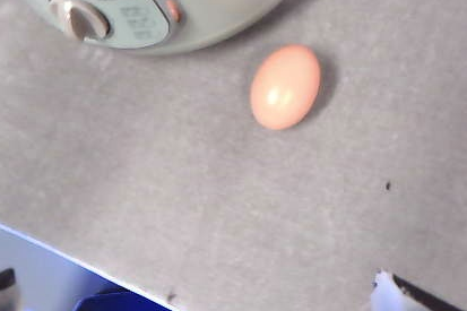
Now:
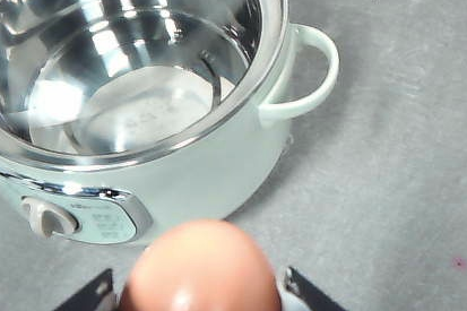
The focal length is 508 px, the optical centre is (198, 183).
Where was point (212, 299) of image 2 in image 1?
moved
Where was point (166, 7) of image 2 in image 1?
out of view
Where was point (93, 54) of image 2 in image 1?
out of view
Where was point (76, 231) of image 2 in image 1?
[109, 34]
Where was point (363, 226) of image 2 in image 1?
[424, 10]
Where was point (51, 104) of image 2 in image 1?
out of view
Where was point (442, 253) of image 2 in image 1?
out of view
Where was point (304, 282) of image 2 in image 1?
on the gripper
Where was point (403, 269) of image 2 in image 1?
out of view
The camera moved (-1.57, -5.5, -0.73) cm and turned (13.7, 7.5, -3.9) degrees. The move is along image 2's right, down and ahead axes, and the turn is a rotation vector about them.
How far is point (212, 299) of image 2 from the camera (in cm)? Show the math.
Same point in image 1: it moved, so can't triangulate
Depth ≈ 11.1 cm
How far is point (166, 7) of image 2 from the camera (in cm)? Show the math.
Same point in image 1: out of view, so can't triangulate
Depth ≈ 43.2 cm
